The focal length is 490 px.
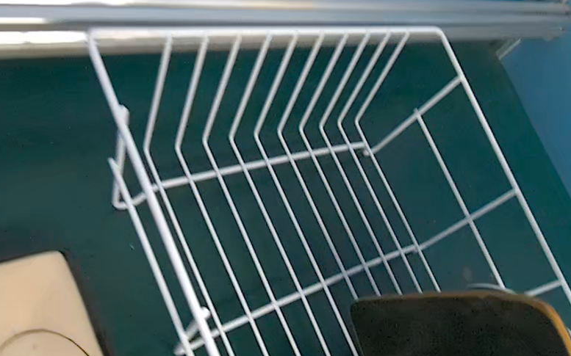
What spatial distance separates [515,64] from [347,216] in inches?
18.31

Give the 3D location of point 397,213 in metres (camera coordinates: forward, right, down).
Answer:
(0.483, 0.111, 0.036)

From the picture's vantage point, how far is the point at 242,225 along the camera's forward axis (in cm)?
38.2

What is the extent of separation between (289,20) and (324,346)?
234 mm

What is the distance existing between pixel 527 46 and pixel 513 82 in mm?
50

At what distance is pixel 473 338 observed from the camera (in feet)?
0.82

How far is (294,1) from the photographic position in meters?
0.39

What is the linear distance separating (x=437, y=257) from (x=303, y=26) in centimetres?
24.7

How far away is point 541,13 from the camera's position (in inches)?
25.48

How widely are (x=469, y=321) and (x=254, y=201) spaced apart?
0.662 feet

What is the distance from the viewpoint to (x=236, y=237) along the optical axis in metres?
0.38

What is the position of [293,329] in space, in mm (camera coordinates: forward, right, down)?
(371, 7, 112)

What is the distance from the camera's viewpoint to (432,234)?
49.8 centimetres

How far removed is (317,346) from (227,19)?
9.20 inches

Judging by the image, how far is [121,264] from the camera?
33.3 cm

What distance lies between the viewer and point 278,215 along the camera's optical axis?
0.41 metres

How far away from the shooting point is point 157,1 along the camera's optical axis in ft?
1.06

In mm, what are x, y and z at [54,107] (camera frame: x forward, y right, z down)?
(354, -157, -42)

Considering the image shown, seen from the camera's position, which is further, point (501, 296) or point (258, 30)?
point (258, 30)
